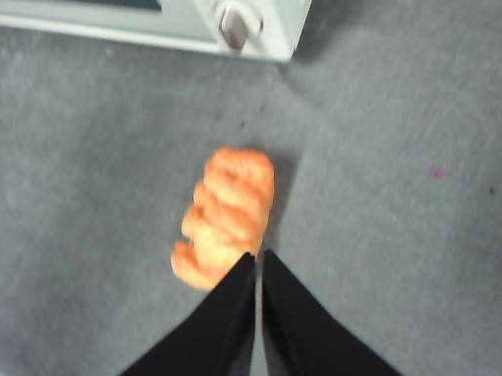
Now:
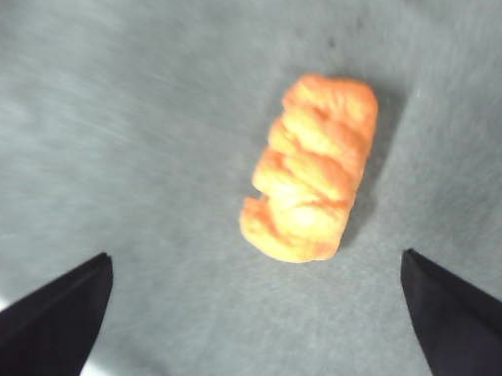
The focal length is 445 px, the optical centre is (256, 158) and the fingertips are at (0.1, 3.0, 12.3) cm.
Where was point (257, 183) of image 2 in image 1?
[184, 230]
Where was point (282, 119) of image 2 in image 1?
[203, 181]
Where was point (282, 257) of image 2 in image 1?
[203, 287]
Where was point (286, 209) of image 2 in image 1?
[206, 249]
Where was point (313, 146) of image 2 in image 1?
[226, 200]
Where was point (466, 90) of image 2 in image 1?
[338, 156]
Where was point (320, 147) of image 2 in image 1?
[231, 201]
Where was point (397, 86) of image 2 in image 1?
[291, 155]
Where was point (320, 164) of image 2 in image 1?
[231, 213]
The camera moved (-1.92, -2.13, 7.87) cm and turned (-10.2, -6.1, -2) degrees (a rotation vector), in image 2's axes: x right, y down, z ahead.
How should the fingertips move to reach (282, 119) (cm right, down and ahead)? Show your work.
Match in image 1: (203, 181)
Lens distortion: small
With the camera's turn undone = (203, 181) rotated by (10.2, 6.1, 2) degrees = (251, 100)
Parallax in x = 251 - 282 = -31 px
Pixels from centre = 251 - 256 = -5 px
Depth = (focal length · move right - pixels from centre · move ahead) / parallax = (445 · (-1.92) - (-5) · 7.87) / (-31) = (-854.4 - (-39.35)) / (-31) = -815.05 / (-31) = 26.3 cm
Right of the camera = (x - centre x) · depth / focal length = (282 - 256) · 26.3 / 445 = 1.5 cm
Down from the camera = (y - centre y) · depth / focal length = (119 - 158) · 26.3 / 445 = -2.3 cm
Offset = (right, down, depth) - fingertips = (1.5, -2.3, 26.3) - (0.1, 3.0, 12.3) = (1.4, -5.3, 14.0) cm
Between the fingers? no
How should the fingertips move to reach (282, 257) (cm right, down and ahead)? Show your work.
Match in image 1: (203, 287)
Lens distortion: small
With the camera's turn undone = (203, 287) rotated by (10.2, 6.1, 2) degrees = (249, 203)
Parallax in y = 203 - 257 = -54 px
Pixels from centre = 203 - 158 = 45 px
Depth = (focal length · move down - pixels from centre · move ahead) / parallax = (445 · (-2.13) - 45 · 7.87) / (-54) = (-947.85 - 354.15) / (-54) = -1302 / (-54) = 24.1 cm
Right of the camera = (x - centre x) · depth / focal length = (282 - 256) · 24.1 / 445 = 1.4 cm
Down from the camera = (y - centre y) · depth / focal length = (257 - 158) · 24.1 / 445 = 5.4 cm
Offset = (right, down, depth) - fingertips = (1.4, 5.4, 24.1) - (0.1, 3.0, 12.3) = (1.3, 2.4, 11.8) cm
Between the fingers? no
